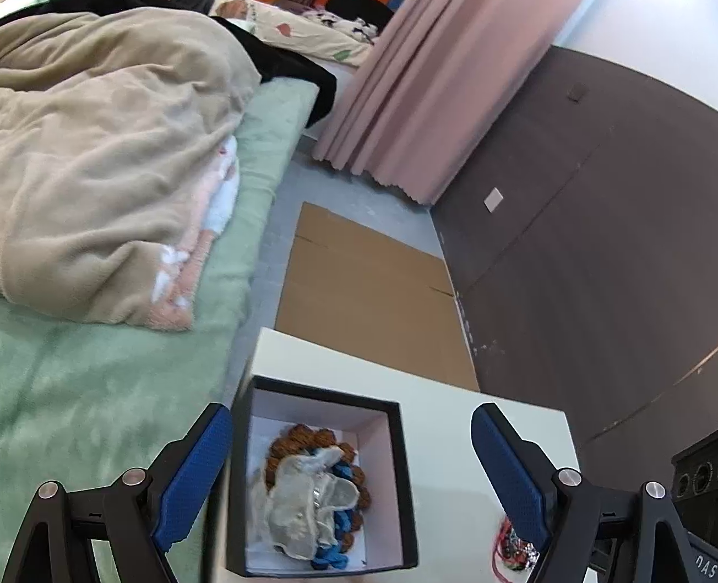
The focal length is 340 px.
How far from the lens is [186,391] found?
218 millimetres

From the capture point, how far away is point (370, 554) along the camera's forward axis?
0.604 feet

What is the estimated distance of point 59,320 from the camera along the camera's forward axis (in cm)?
18.6

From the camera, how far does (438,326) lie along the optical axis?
117.0 cm

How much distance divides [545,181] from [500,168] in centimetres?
31.5

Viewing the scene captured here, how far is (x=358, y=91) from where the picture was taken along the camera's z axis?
1273mm

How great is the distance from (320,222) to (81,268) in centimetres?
110.9

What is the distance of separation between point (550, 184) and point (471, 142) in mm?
557

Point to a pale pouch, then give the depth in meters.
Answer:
(305,504), 0.159 meters

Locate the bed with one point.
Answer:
(17, 399)

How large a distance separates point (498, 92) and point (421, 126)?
40.6 cm

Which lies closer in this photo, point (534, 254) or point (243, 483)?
point (243, 483)

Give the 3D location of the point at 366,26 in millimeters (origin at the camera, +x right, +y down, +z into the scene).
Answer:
(46, -1227, 1210)

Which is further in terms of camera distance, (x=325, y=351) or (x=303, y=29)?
(x=303, y=29)

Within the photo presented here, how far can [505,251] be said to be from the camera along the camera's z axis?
116.4 centimetres

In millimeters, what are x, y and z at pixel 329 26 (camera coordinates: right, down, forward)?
(-124, -1232, 1210)

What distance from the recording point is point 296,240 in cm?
112.4

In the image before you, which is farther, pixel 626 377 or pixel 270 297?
pixel 270 297

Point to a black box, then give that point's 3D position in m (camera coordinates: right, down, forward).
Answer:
(323,481), at (-0.021, 0.113, 0.180)

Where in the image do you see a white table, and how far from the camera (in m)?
[457,426], 0.315 m

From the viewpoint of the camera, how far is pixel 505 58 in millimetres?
1142
